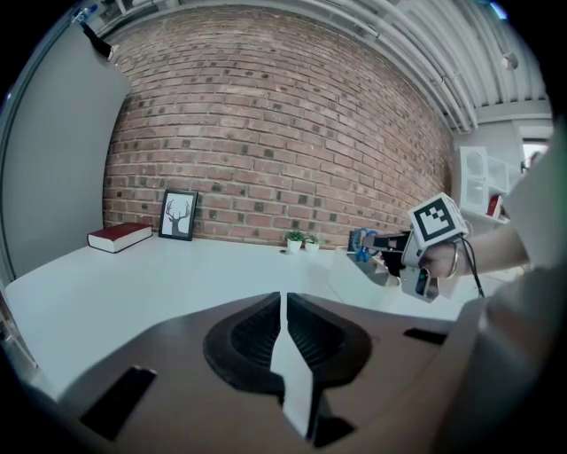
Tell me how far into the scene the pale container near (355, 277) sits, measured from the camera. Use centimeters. 25.4 cm
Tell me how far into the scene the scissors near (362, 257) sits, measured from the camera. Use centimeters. 29.0 cm
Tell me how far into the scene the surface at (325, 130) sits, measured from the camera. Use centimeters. 56.5 cm
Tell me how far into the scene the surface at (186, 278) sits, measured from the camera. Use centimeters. 27.2 cm
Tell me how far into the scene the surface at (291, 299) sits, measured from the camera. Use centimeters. 9.7 cm
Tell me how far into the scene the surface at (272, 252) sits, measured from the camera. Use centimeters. 53.3 cm
